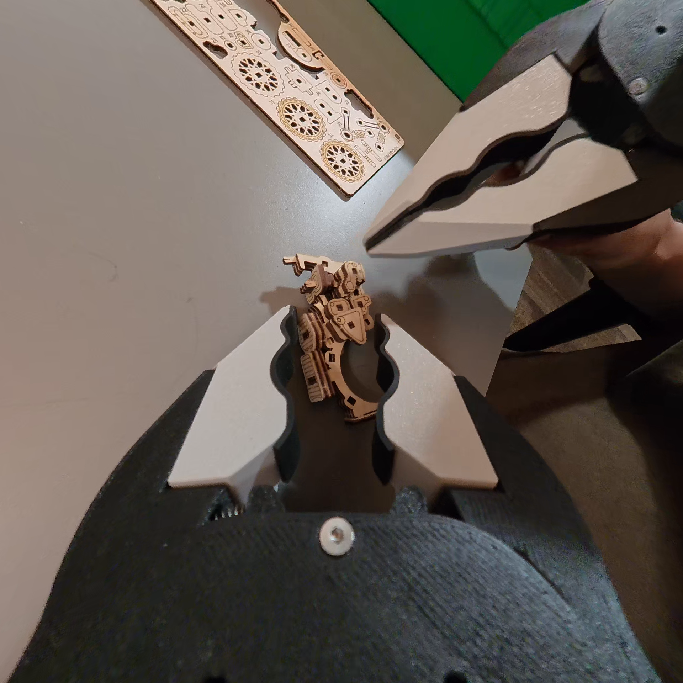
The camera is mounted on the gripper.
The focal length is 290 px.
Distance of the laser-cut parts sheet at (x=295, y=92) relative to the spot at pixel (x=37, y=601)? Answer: approximately 28.0 centimetres
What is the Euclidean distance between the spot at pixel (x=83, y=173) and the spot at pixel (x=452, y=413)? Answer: approximately 18.0 centimetres
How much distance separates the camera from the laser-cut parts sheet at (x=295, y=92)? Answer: approximately 19.5 centimetres
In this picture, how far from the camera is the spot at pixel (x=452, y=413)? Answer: approximately 7.9 centimetres
